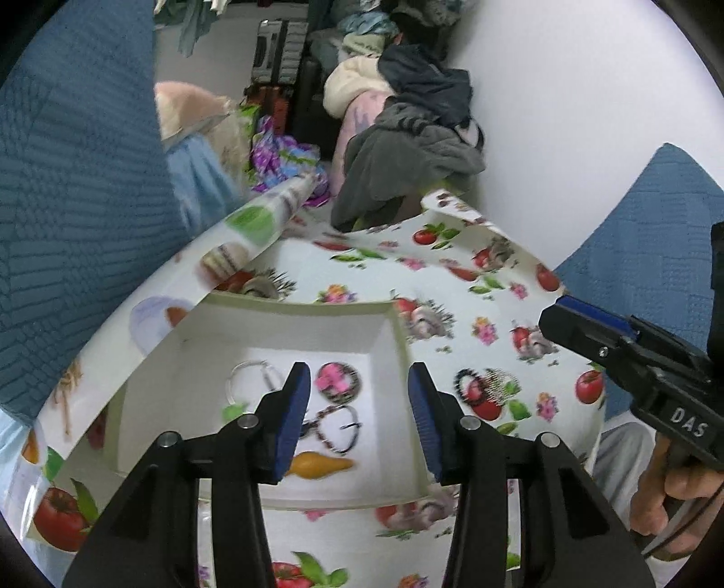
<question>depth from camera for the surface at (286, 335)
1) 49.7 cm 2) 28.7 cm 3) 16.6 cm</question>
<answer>2</answer>
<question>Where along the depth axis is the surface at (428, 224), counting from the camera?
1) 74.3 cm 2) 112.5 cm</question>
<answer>1</answer>
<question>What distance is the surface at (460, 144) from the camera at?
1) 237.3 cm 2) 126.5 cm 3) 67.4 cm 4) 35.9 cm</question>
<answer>3</answer>
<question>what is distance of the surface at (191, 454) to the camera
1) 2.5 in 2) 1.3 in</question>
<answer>1</answer>
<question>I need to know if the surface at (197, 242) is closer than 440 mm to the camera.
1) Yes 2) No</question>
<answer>1</answer>
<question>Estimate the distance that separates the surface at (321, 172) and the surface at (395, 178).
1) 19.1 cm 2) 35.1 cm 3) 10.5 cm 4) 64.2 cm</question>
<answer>4</answer>
